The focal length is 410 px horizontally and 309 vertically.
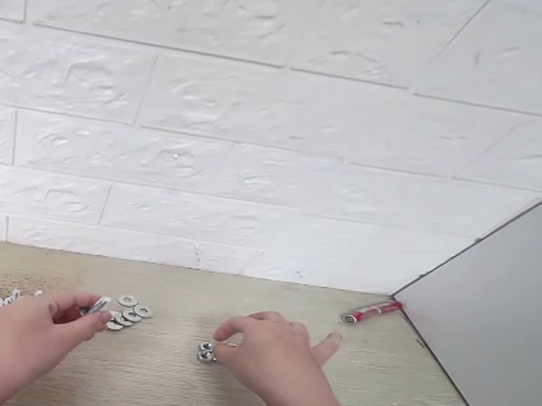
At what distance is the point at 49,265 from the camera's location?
42.2cm

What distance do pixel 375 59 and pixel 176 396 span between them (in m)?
0.38

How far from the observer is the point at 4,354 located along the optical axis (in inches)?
7.50

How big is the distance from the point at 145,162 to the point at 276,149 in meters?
0.12

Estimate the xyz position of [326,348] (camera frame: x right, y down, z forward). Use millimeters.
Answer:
(49, 158, 369)

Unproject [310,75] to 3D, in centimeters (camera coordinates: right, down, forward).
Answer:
(2.2, -12.6, 39.4)

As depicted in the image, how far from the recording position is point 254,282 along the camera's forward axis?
22.11 inches

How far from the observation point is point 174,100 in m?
0.37

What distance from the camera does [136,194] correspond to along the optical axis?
1.402 feet

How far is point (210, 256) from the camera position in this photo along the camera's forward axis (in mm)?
523

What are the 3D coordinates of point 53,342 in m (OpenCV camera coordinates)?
(-0.124, 0.113, 0.219)

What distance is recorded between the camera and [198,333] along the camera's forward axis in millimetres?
421

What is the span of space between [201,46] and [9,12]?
0.471ft

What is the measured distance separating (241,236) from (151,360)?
0.22 meters

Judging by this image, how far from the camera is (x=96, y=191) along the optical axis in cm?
41.2

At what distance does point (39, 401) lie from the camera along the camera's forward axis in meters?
0.26
